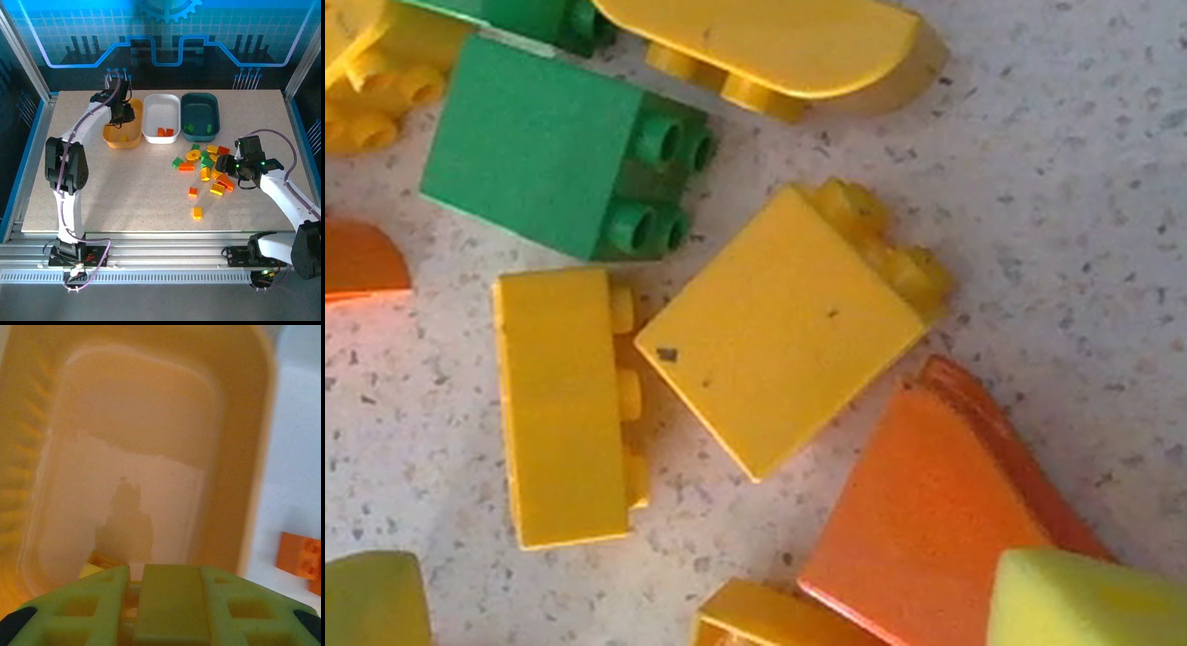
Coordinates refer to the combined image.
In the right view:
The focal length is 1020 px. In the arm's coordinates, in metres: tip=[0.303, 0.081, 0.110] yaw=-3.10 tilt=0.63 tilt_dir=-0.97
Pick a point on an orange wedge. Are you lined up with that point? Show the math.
Orange wedge: pixel (934, 513)
Where the gripper would land if it went straight down: (866, 473)
Gap right in the image ≈ 0.010 m
Gap up in the image ≈ -0.005 m
Image right, in the arm's axes = (cos(yaw), sin(yaw)) = (cos(-3.10), sin(-3.10)) = (-0.999, -0.042)
Image up, in the arm's axes = (-sin(yaw), cos(yaw)) = (0.042, -0.999)
Move = gap right × image right + gap up × image up = 0.010 × (-0.999, -0.042) + (-0.005) × (0.042, -0.999) = (-0.010, 0.005) m
New position = tip + move = (0.303, 0.081) + (-0.010, 0.005) = (0.293, 0.086) m
Distance to move = √((-0.010)² + 0.005²) = 0.011 m
Lined up (within 0.02 m)? 0.011 < 0.02, so yes
